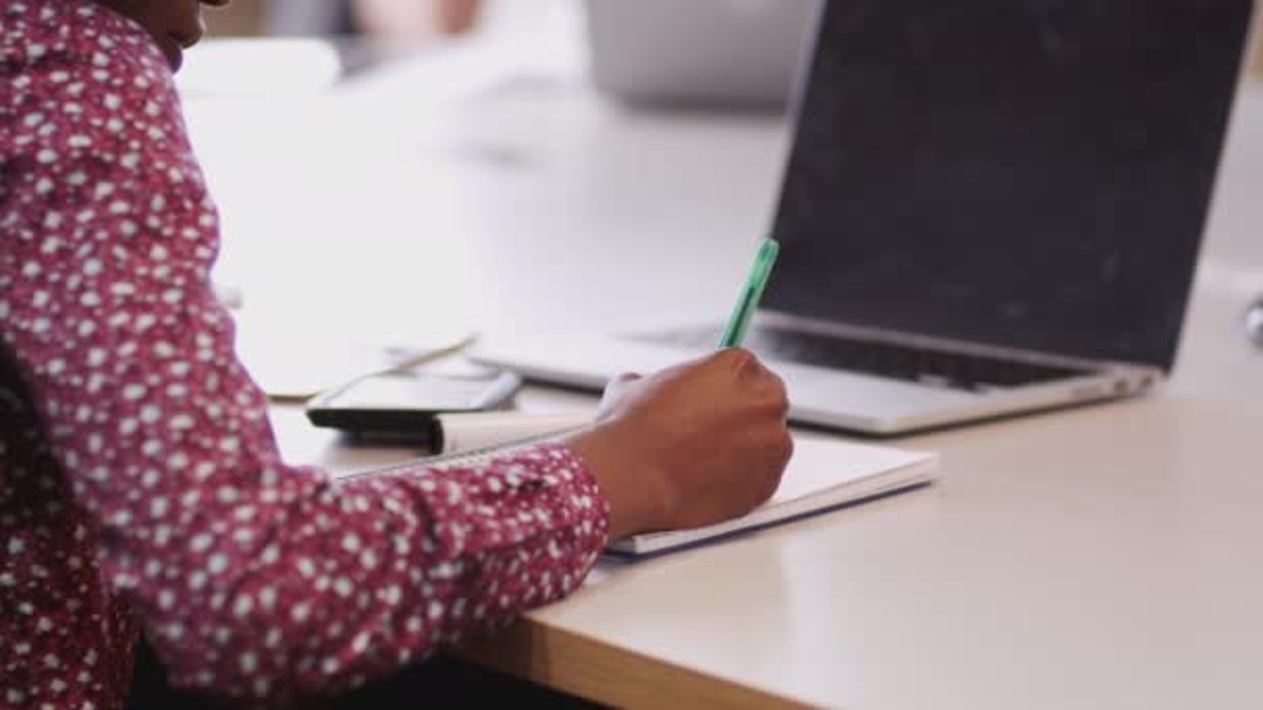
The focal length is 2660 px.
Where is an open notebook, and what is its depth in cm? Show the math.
Pixel: (796, 495)
Edges: (435, 466), (933, 474)
Size in pixels = sqrt((933 - 435)^2 + (474 - 466)^2) = 498 px
Actual size: about 24.7 cm
Distance from the camera = focal length * actual size / size in pixels = 2660 * 24.7 / 498 = 131.9 cm
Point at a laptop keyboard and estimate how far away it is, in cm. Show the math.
Pixel: (879, 358)
Edges: (638, 337), (1079, 374)
Size in pixels = sqrt((1079 - 638)^2 + (374 - 337)^2) = 443 px
Actual size: about 26.4 cm
Distance from the camera = focal length * actual size / size in pixels = 2660 * 26.4 / 443 = 158.5 cm
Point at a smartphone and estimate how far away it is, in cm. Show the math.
Pixel: (410, 401)
Edges: (308, 416), (520, 385)
Size in pixels = sqrt((520 - 308)^2 + (416 - 385)^2) = 214 px
Actual size: about 11.3 cm
Distance from the camera = focal length * actual size / size in pixels = 2660 * 11.3 / 214 = 140.5 cm
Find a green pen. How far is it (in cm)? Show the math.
Pixel: (750, 293)
Edges: (726, 347), (773, 239)
Size in pixels = sqrt((773 - 726)^2 + (347 - 239)^2) = 118 px
Actual size: about 5.7 cm
Distance from the camera = focal length * actual size / size in pixels = 2660 * 5.7 / 118 = 128.5 cm
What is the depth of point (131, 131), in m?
1.13
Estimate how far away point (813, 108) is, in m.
1.79
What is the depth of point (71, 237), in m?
1.10
